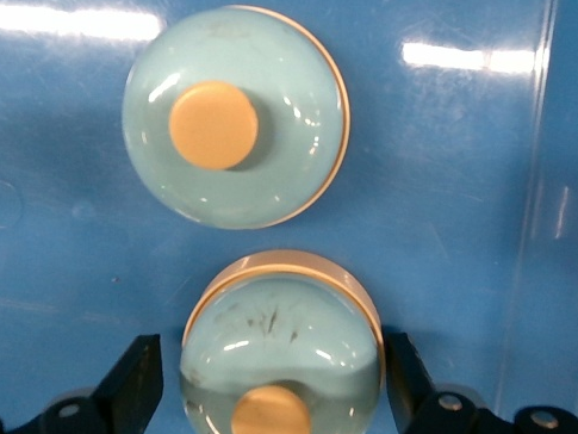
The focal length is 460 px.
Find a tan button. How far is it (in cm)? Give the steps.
Location: (213, 119)
Endpoints: (169, 125), (258, 125)
Size in the image = 258 - 169 = 89 px
Real size ≈ 2.0 cm
Distance from the camera = focal length * real size / size in the image = 460 * 2.0 / 89 = 10.3 cm
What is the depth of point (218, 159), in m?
0.107
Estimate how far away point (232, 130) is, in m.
0.105
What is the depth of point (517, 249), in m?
0.145
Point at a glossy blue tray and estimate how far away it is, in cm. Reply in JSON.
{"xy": [499, 29], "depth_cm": 13.5}
